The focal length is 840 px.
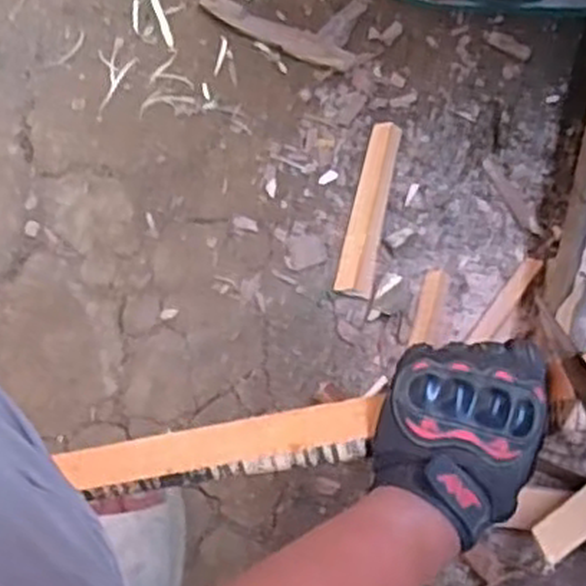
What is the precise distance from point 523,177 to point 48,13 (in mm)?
524

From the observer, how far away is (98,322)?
80.5cm

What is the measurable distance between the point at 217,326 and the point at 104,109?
0.856 ft

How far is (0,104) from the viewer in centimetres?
87.4

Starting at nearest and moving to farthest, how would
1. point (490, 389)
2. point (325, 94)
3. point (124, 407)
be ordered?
point (490, 389) → point (124, 407) → point (325, 94)

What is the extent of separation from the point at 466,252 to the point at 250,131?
0.25 meters

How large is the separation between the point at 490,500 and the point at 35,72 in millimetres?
652

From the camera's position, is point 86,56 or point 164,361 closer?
point 164,361

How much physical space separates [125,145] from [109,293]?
0.518ft

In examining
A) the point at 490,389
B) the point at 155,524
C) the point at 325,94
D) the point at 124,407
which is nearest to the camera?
the point at 490,389

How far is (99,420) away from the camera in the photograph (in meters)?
0.78

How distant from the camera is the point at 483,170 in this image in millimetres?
848

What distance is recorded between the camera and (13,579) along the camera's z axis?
1.004 feet

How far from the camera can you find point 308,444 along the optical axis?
1.792 ft

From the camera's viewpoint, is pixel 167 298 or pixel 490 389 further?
pixel 167 298

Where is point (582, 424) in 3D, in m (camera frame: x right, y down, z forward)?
(0.187, 0.085, 0.530)

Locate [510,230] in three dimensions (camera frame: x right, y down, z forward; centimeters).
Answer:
(21.7, -6.2, 83.3)

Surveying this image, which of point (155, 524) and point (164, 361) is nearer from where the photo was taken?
point (155, 524)

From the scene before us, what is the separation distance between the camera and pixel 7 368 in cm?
79.6

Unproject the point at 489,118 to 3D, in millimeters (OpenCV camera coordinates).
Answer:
(201, -178, 861)

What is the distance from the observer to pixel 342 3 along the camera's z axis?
88.9cm

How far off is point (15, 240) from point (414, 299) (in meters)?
0.39

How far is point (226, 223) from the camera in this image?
2.725 ft
